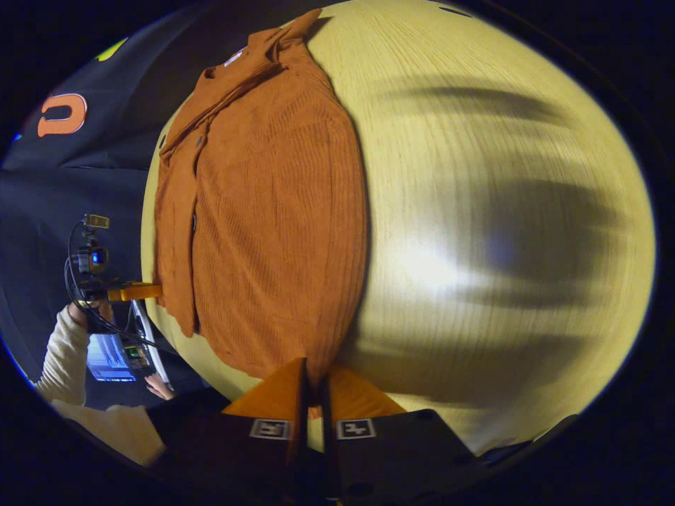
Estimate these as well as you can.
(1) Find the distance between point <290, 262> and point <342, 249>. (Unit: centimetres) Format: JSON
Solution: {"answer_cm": 4.0}
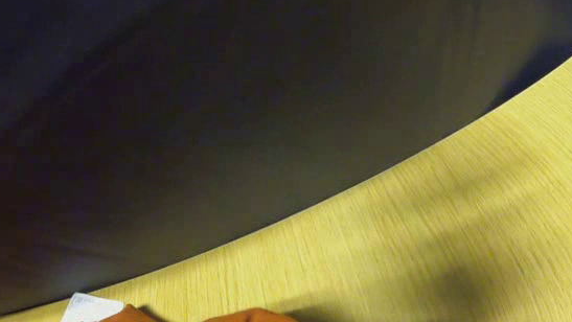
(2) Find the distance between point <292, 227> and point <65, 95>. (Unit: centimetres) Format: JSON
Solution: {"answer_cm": 17.8}
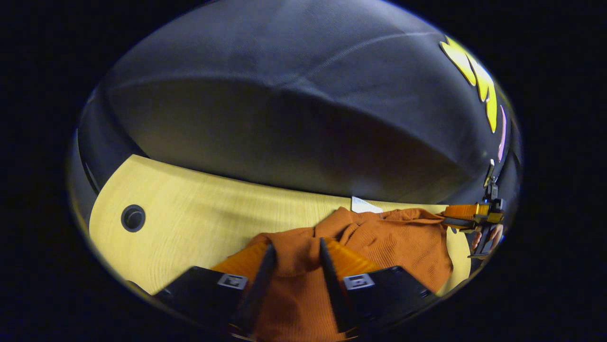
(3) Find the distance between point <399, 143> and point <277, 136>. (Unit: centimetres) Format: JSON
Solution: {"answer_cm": 14.1}
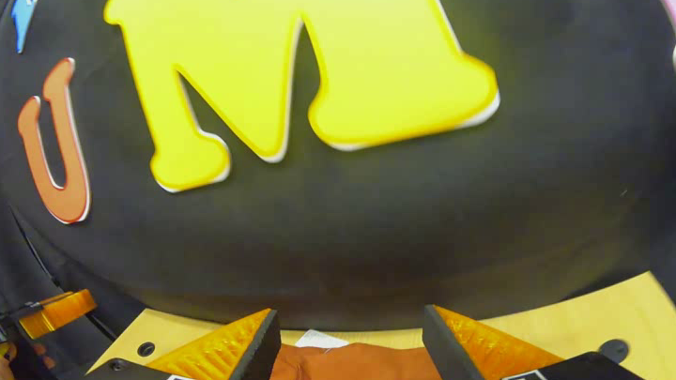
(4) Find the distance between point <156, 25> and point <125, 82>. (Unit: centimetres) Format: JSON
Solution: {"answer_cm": 8.7}
